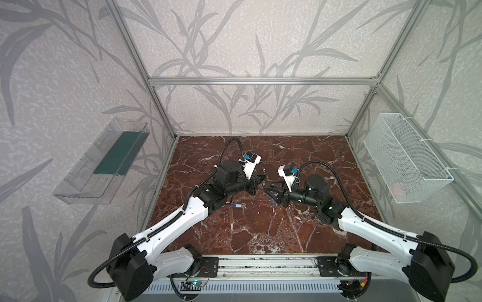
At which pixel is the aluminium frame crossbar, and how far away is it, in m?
(364, 81), 0.973 m
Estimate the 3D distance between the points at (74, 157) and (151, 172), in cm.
44.6
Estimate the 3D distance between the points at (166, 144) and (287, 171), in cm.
91.2
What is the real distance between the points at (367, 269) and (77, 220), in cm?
95.5
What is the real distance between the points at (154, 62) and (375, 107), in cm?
119.4
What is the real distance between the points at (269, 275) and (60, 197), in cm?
75.2
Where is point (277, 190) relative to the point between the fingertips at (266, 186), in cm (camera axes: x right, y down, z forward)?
3.6, 0.0, -6.6
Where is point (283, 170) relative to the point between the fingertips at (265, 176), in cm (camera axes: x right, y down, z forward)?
5.6, -3.5, -9.7
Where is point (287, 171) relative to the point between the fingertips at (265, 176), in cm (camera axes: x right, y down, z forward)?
6.9, -3.1, -10.6
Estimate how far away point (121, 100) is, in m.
0.813
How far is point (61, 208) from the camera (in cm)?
55.4
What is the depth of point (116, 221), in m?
0.773
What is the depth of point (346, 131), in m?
1.267
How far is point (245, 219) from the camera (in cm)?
88.4
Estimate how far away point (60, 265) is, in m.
0.551
